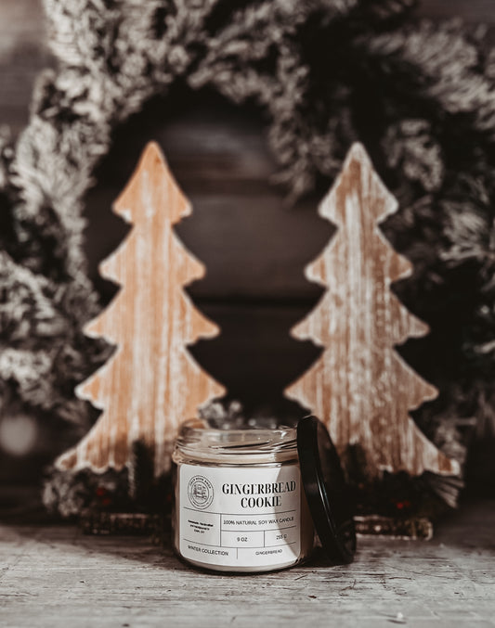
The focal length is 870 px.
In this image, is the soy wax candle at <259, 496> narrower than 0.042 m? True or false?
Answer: False.
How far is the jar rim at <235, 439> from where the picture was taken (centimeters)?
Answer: Around 55.4 cm.
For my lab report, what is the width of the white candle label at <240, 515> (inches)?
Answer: 2.8 in
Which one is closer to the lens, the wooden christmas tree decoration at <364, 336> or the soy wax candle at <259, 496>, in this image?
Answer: The soy wax candle is closer to the camera.
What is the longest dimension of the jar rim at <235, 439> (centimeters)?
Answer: I make the jar rim at <235, 439> about 7.5 cm.
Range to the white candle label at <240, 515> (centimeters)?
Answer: Roughly 50.7 cm from the viewpoint.
